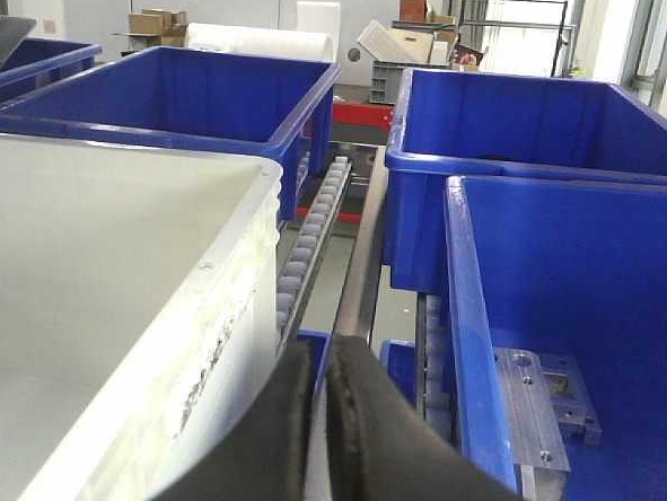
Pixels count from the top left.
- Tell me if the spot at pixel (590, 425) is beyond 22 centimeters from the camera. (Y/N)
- Y
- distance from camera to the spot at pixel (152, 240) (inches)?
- 17.0 inches
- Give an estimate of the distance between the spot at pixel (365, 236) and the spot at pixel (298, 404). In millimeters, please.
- 656 millimeters
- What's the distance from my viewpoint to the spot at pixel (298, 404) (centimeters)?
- 9.3 centimeters
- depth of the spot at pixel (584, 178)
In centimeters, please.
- 55.9 centimeters
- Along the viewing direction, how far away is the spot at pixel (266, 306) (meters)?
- 0.396 meters
